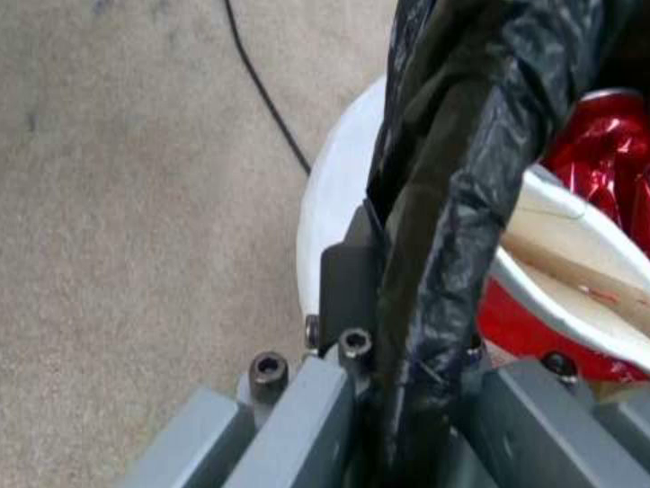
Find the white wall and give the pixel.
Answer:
(337, 183)

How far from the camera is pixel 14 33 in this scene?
0.457 metres

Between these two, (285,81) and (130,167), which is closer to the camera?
(130,167)

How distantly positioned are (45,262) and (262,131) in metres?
0.258

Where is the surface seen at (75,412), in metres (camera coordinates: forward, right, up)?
(0.380, -0.213, -0.108)

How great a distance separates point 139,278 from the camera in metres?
0.435

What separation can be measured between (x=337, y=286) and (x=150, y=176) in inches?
16.15

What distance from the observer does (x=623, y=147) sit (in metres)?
0.188

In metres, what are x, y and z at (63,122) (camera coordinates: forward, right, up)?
(0.450, -0.266, 0.093)

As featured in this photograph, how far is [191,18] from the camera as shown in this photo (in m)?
0.557

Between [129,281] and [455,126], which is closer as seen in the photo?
[455,126]

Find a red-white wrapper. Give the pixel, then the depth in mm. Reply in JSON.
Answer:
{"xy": [628, 173], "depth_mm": 188}

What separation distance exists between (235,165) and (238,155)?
0.012 metres

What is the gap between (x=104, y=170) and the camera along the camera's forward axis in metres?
0.454

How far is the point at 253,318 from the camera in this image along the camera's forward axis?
1.543 feet

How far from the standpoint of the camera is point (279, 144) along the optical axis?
1.816 ft

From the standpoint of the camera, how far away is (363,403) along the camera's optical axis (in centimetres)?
9.2

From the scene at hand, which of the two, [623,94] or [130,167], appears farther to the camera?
[130,167]

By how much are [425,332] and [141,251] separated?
41.9cm
